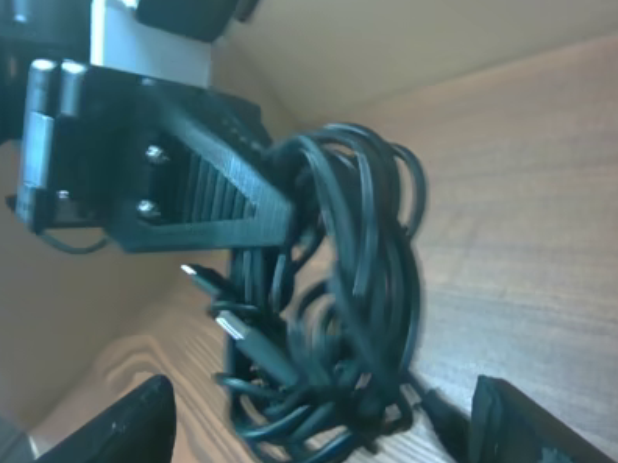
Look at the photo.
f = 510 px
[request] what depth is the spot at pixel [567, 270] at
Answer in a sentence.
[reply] I'd estimate 14.8 inches.
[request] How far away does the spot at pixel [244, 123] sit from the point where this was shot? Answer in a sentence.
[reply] The camera is 7.5 inches from the spot at pixel [244, 123].
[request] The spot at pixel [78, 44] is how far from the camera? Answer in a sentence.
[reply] Its depth is about 9.5 inches.
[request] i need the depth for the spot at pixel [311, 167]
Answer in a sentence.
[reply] The camera is 6.0 inches from the spot at pixel [311, 167].
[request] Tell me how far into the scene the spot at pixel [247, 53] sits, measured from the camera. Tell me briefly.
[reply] Maybe 41.2 inches.
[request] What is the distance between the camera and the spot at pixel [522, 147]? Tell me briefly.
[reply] Somewhere near 20.6 inches.
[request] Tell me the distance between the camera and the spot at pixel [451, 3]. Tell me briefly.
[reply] Approximately 26.8 inches.
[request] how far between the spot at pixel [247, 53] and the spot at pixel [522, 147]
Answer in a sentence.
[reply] It comes to 27.2 inches.
